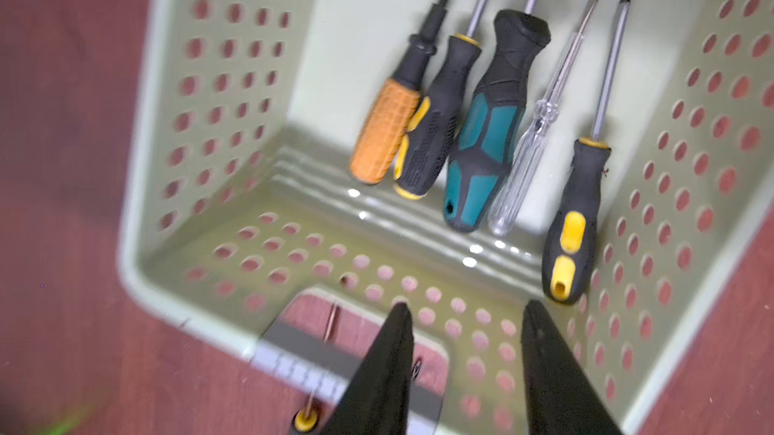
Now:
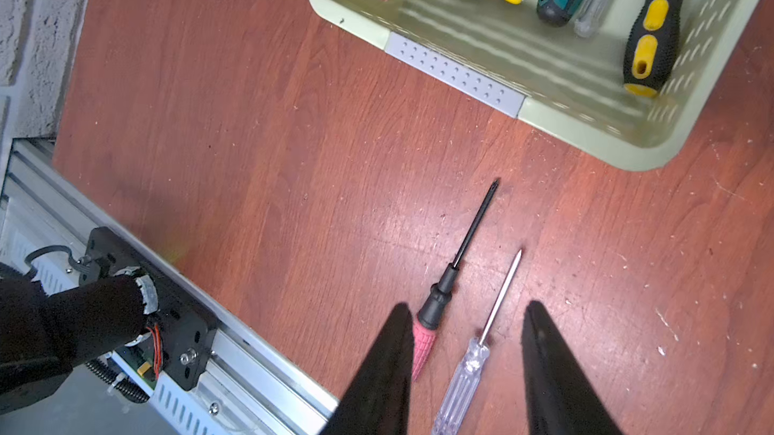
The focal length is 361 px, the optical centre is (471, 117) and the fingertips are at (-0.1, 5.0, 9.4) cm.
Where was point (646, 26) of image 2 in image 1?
[563, 246]
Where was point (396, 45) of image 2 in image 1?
[266, 360]
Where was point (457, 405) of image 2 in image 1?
out of view
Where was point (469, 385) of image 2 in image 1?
out of view
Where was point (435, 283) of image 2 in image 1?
out of view
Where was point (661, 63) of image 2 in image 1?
[579, 281]
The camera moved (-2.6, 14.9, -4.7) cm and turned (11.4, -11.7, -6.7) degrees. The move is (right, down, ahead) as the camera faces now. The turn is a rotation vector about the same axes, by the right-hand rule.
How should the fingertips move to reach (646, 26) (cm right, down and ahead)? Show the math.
In image 1: (563, 246)
Lens distortion: small
Without the rotation = (563, 246) rotated by (-11.4, 11.7, 6.7) degrees = (638, 366)
Disparity in y = 366 - 26 = 340 px
Pixels from centre = 366 - 117 = 249 px
Depth = (focal length × move down - pixels from centre × move ahead) / disparity = (361 × 14.9 - 249 × (-4.7)) / 340 = (5378.9 - (-1170.3)) / 340 = 6549.2 / 340 = 19.3 cm
Right of the camera ≈ 9.4 cm
Down from the camera ≈ -4.6 cm
From the fingertips = (right, down, depth) - fingertips = (9.4, -4.6, 19.3) - (-0.1, 5.0, 9.4) = (9.5, -9.6, 9.9) cm
Between the fingers? no
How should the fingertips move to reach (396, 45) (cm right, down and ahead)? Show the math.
In image 1: (266, 360)
Lens distortion: small
Without the rotation = (266, 360) rotated by (-11.4, 11.7, 6.7) degrees = (300, 422)
Disparity in y = 422 - 45 = 377 px
Pixels from centre = 422 - 117 = 305 px
Depth = (focal length × move down - pixels from centre × move ahead) / disparity = (361 × 14.9 - 305 × (-4.7)) / 377 = (5378.9 - (-1433.5)) / 377 = 6812.4 / 377 = 18.1 cm
Right of the camera ≈ -3.8 cm
Down from the camera ≈ -3.4 cm
From the fingertips = (right, down, depth) - fingertips = (-3.8, -3.4, 18.1) - (-0.1, 5.0, 9.4) = (-3.7, -8.4, 8.7) cm
Between the fingers? no
